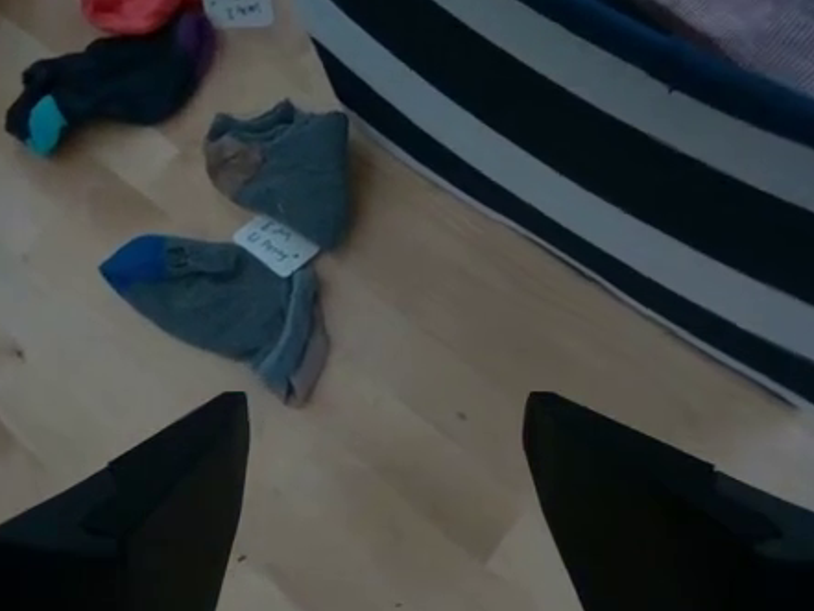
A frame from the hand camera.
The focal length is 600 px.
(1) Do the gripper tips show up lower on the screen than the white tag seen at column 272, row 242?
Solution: Yes.
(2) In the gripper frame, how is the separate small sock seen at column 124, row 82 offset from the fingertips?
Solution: 0.155 m to the left, 0.060 m up and 0.357 m forward.
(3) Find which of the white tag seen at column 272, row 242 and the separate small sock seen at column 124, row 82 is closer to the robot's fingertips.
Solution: The white tag.
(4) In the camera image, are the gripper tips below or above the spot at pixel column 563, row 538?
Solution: Above.
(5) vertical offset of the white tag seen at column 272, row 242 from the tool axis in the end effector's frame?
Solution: 0.038 m down.
